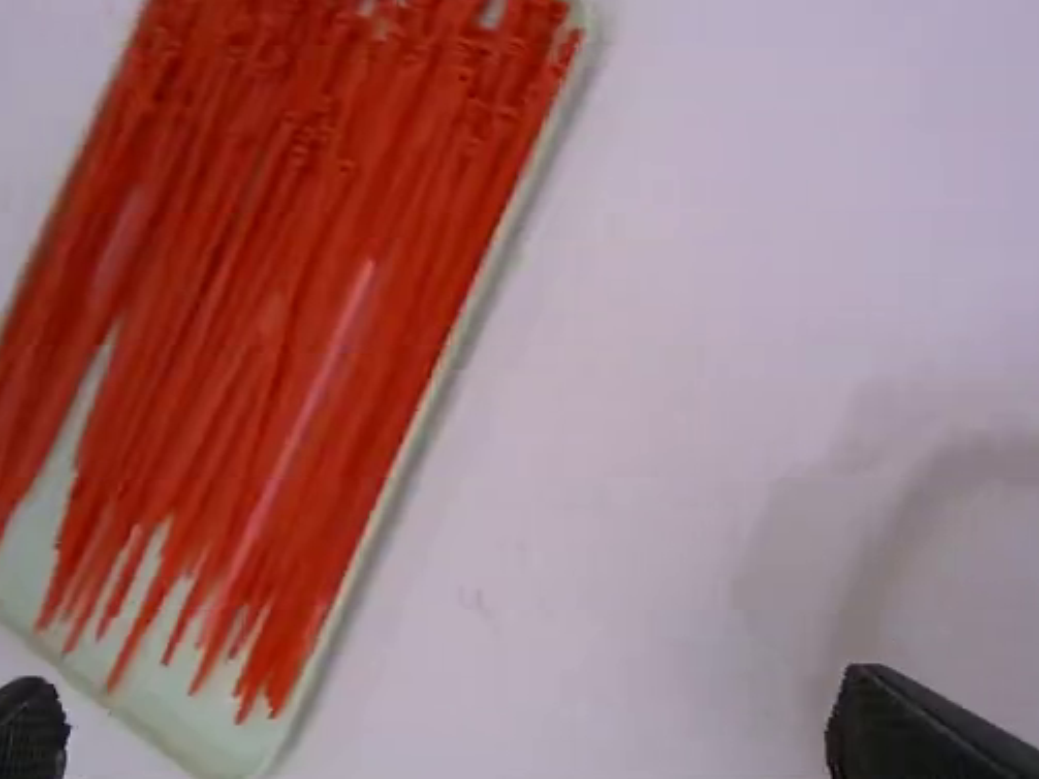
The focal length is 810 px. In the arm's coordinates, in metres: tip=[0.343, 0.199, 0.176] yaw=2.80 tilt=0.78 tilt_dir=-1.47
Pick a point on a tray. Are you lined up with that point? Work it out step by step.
Tray: pixel (228, 742)
Going straight down, the gripper lands at: (688, 647)
Gap right in the image ≈ -0.195 m
Gap up in the image ≈ -0.041 m
Image right, in the arm's axes = (cos(yaw), sin(yaw)) = (cos(2.80), sin(2.80)) = (-0.942, 0.335)
Image up, in the arm's axes = (-sin(yaw), cos(yaw)) = (-0.335, -0.942)
Move = gap right × image right + gap up × image up = -0.195 × (-0.942, 0.335) + (-0.041) × (-0.335, -0.942) = (0.197, -0.027) m
Target = tip + move = (0.343, 0.199) + (0.197, -0.027) = (0.540, 0.172) m
Length of the move = √(0.197² + (-0.027)²) = 0.199 m
Lined up (within 0.02 m)? 0.199 ≥ 0.02, so no
